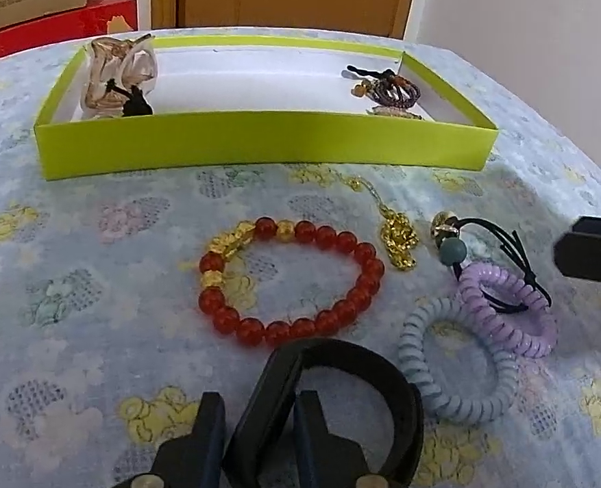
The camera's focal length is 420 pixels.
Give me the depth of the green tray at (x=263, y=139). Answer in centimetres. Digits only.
21.8
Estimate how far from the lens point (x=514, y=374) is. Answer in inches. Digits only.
5.6
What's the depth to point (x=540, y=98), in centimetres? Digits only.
112.5
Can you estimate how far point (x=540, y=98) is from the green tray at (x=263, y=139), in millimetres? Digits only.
1270
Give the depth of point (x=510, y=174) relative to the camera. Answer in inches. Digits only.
10.9
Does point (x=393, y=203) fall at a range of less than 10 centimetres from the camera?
no
